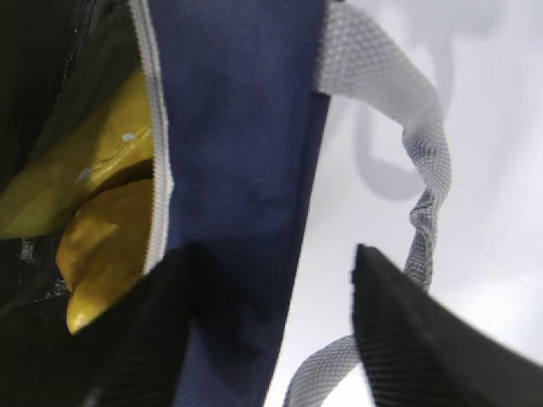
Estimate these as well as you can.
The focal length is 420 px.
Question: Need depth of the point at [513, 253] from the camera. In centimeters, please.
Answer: around 24.8 cm

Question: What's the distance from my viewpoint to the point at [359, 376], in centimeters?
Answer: around 26.9 cm

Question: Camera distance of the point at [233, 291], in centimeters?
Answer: around 11.4 cm

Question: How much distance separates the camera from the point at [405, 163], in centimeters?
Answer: around 26.9 cm

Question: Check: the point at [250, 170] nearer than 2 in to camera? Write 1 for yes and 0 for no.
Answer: 0

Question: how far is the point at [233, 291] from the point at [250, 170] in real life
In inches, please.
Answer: around 1.3 in

